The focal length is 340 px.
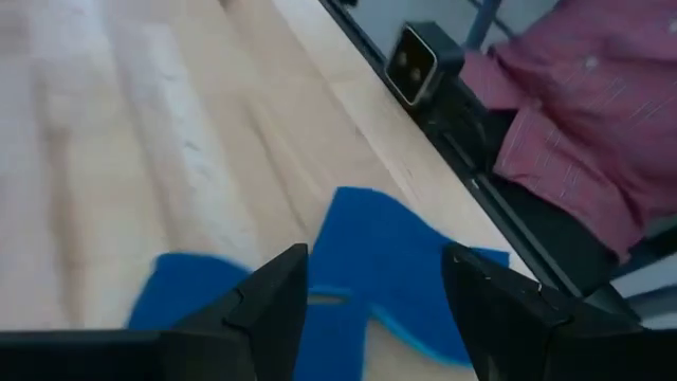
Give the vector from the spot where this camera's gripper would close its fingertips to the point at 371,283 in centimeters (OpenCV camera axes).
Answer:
(0.5, 2.5, 6.2)

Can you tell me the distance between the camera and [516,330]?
0.067m

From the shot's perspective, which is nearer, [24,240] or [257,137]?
[24,240]

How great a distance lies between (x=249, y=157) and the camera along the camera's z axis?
220 millimetres

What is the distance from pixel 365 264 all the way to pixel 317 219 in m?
0.042

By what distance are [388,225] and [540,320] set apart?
13.2cm

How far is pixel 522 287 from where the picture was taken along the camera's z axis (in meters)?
0.073

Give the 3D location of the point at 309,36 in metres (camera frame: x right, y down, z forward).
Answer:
(-0.028, -0.139, 0.300)

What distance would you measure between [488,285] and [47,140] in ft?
0.811

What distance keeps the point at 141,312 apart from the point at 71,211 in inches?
3.07

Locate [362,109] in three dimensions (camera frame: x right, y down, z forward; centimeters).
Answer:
(1.6, -6.4, 26.0)

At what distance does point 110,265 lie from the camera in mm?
170

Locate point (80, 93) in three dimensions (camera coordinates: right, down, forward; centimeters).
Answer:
(-17.1, -6.6, 22.3)

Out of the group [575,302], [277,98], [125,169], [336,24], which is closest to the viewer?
[575,302]

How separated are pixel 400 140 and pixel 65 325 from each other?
21.7 cm

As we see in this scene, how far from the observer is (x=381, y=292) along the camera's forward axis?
170 mm

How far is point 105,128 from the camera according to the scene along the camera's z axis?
0.697ft

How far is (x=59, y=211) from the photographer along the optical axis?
18.0 centimetres

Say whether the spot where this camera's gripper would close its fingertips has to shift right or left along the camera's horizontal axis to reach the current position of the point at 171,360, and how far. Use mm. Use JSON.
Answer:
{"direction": "left", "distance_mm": 28}

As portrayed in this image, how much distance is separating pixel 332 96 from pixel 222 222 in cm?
13.0

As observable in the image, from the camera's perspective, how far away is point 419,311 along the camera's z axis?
0.167 metres

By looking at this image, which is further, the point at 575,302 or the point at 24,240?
the point at 24,240

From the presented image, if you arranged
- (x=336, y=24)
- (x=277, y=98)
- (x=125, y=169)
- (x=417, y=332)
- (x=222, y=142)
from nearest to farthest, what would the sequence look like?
1. (x=417, y=332)
2. (x=125, y=169)
3. (x=222, y=142)
4. (x=277, y=98)
5. (x=336, y=24)

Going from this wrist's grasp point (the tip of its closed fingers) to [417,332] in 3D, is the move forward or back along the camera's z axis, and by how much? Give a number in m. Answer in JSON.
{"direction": "forward", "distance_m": 0.052}

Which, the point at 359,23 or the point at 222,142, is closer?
the point at 222,142

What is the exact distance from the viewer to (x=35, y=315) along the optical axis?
0.501ft

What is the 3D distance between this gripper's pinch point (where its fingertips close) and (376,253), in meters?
0.074
